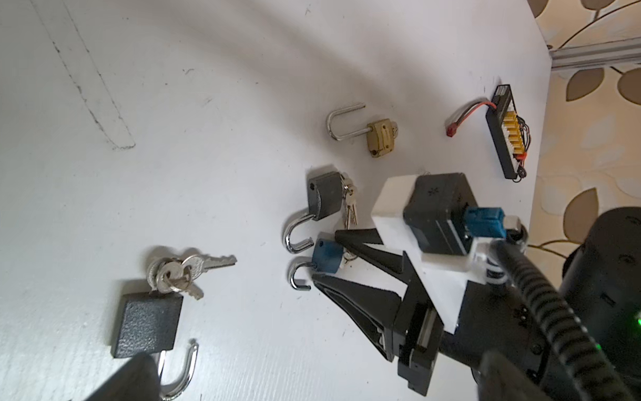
Is the brass padlock at (383, 137) in front of point (150, 385), as seen from the camera? Write 1 for yes and 0 for no. Answer: 0
please estimate depth for point (232, 83)
Roughly is fine. Tell me briefly. Answer: Around 0.22 metres.
how far between the brass padlock at (383, 137) and point (150, 385)
Roughly is fine. Tell me briefly. Answer: roughly 0.27 metres
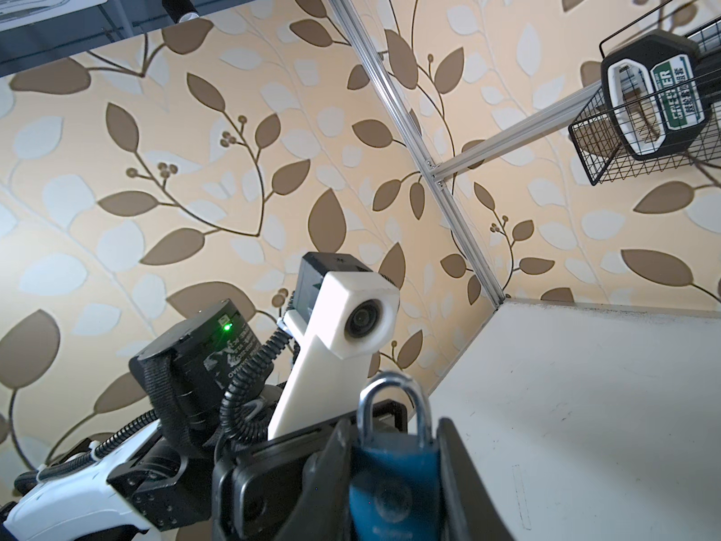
Is point (216, 508) in front of point (102, 149), as seen from the camera? Write 1 for yes and 0 for no. Answer: 1
please estimate depth for point (621, 286)
Roughly is fine. Tell me briefly. Answer: Around 0.59 metres.
how far between point (225, 385) and point (621, 286)
Roughly is fine. Tell me briefly. Answer: roughly 0.75 metres
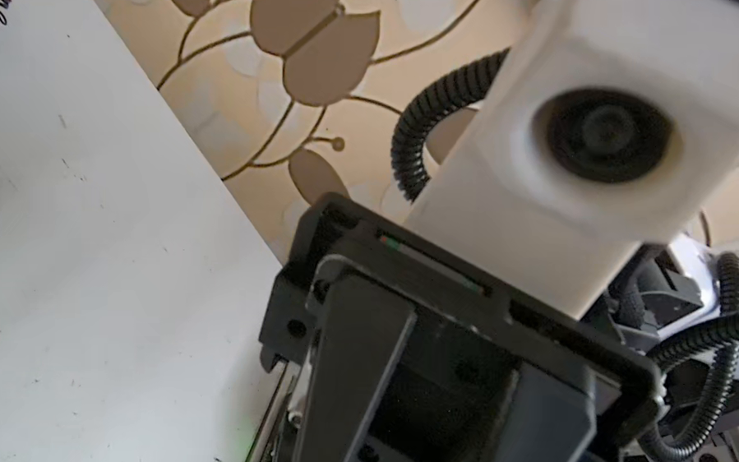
Is point (117, 279) in front of point (647, 399), as seen from the camera? Write 1 for yes and 0 for no. Answer: 0
please estimate depth for point (433, 0)
Roughly is fine. Tell me briefly. Answer: Around 0.63 metres.
how far between point (433, 0) and point (277, 80)
Roughly is fine. Tell me briefly. Answer: roughly 0.20 metres
